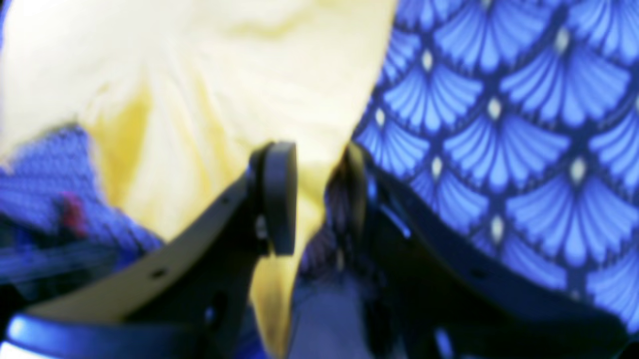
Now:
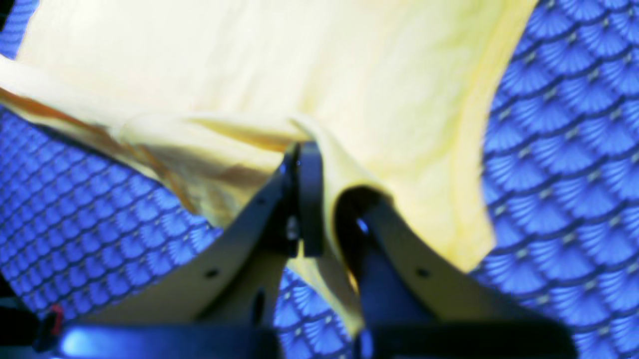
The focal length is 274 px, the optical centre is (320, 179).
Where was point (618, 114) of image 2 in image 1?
out of view
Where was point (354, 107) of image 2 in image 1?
out of view
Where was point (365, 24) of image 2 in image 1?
out of view
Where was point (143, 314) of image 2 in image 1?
on the gripper
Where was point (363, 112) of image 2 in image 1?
out of view
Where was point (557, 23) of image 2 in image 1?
out of view
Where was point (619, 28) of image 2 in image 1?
out of view
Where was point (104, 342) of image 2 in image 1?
on the gripper
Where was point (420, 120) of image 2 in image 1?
out of view
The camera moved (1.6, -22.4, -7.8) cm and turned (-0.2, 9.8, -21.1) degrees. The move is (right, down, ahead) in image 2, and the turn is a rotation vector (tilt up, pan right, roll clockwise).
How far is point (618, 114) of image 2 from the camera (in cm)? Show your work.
Match in image 1: out of view, so can't triangulate
Depth by eye ≈ 16.5 cm
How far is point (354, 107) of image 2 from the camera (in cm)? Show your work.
Match in image 1: out of view, so can't triangulate
Depth by eye ≈ 21.5 cm
